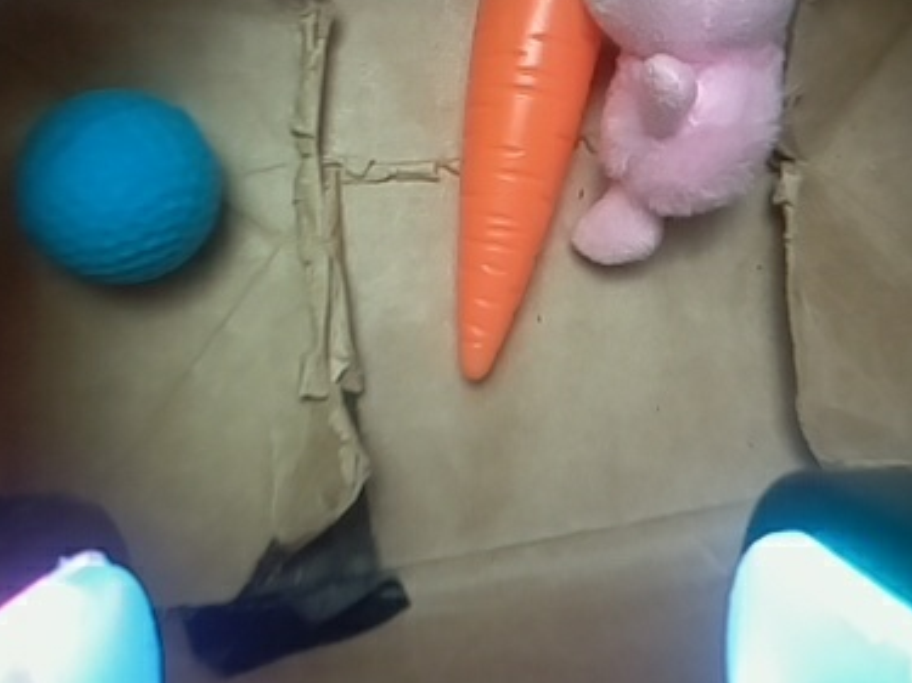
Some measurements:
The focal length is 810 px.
<question>How broad is the blue ball at x=117, y=183 (mm)?</question>
<answer>41</answer>
<question>What's the camera's distance to the toy carrot at x=516, y=137 (mm)?</question>
<answer>174</answer>
<question>Work out whether the blue ball at x=117, y=183 or the brown paper bag at x=650, y=404 is the more distant one.</question>
<answer>brown paper bag</answer>
